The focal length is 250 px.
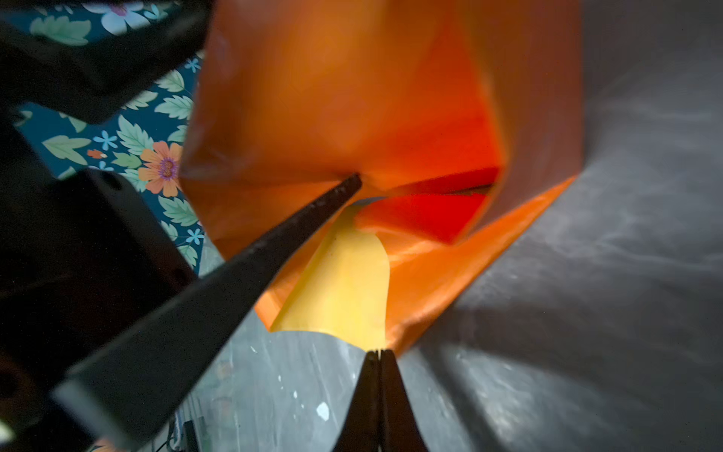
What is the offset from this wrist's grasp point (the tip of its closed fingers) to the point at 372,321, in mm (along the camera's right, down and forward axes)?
(-1, -6, 21)

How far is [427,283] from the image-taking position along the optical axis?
3.96 inches

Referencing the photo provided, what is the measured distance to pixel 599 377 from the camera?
0.064m

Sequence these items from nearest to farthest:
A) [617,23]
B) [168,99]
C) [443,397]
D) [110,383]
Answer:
[110,383]
[617,23]
[443,397]
[168,99]

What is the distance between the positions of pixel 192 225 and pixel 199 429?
0.374m

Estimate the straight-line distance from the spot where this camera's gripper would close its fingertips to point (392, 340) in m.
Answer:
0.016

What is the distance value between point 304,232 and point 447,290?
0.186 ft

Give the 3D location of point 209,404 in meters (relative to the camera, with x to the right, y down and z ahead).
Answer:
(-0.220, 0.226, 0.327)

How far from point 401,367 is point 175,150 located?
645mm

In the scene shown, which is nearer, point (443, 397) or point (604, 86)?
point (604, 86)

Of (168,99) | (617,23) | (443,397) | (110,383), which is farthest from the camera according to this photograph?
(168,99)

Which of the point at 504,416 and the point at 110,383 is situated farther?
the point at 504,416

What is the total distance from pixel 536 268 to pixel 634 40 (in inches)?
2.48

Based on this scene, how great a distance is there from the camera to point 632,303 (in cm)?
6.1

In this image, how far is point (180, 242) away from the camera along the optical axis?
55.1 cm

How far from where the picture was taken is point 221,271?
0.200ft

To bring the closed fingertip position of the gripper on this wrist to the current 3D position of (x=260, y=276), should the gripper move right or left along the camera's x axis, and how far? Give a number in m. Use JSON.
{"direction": "left", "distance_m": 0.030}

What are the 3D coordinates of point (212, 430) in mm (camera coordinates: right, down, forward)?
(-203, 241, 306)

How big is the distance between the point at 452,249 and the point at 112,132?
0.673m

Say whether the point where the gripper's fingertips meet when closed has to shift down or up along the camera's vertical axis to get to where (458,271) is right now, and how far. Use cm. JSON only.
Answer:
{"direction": "up", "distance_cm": 3.2}

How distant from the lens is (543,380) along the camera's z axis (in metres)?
0.073

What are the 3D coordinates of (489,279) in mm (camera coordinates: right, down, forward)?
(38, 20, 87)

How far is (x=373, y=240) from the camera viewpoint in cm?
11.7

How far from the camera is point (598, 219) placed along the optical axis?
68 millimetres

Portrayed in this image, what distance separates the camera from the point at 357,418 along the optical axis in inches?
2.69

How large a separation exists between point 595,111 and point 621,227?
31mm

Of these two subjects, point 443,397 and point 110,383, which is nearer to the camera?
point 110,383
